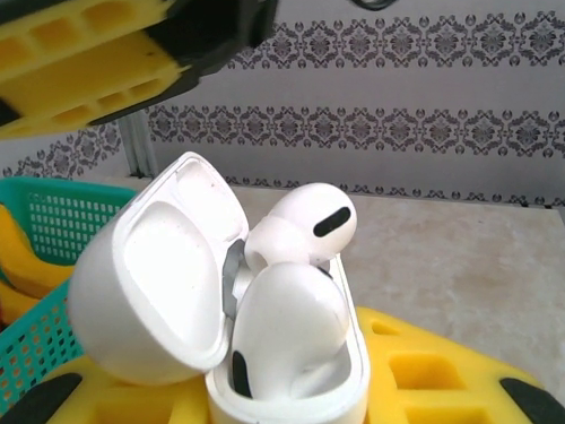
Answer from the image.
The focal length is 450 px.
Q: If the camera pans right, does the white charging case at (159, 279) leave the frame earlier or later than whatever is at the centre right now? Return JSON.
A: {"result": "earlier"}
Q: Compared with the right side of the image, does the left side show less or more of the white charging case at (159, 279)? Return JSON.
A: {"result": "more"}
